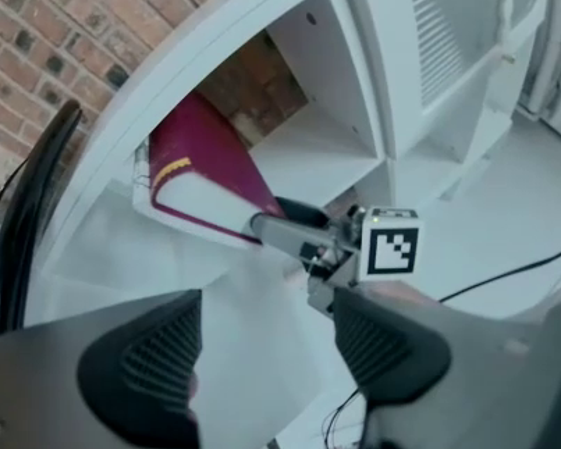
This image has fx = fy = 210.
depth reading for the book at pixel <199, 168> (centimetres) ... 16.2
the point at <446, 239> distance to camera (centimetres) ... 79.3
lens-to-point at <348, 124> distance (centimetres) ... 30.6
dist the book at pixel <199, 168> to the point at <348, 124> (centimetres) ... 25.6
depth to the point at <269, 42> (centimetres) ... 34.5
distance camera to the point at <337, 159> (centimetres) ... 34.4
